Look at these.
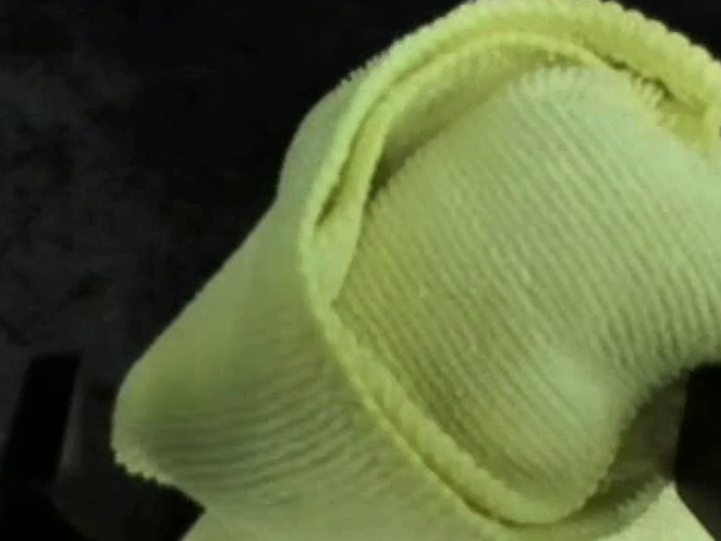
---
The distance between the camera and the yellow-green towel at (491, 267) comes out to 6.1 in.
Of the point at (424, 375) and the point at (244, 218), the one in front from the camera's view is the point at (424, 375).
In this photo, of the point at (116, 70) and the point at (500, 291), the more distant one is the point at (116, 70).
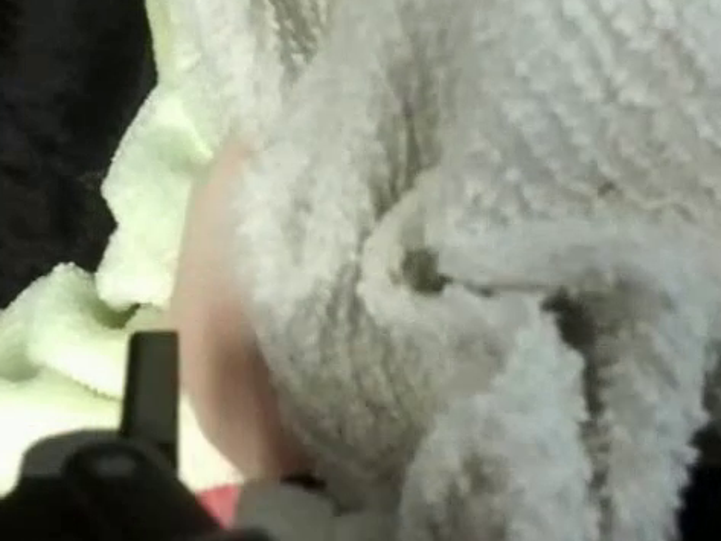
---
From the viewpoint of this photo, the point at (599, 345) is 4.9 in away.
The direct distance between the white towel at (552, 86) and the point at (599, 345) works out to 1.1 in.
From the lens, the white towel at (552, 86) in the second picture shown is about 5.1 in away.
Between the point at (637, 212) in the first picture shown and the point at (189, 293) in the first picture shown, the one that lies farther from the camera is the point at (189, 293) in the first picture shown.
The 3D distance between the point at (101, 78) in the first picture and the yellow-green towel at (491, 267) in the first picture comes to 4.1 in.
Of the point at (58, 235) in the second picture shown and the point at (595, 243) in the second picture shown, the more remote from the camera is the point at (58, 235) in the second picture shown.
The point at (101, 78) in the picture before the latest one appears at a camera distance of 8.7 in.
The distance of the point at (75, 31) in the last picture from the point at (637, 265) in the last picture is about 7.5 in.
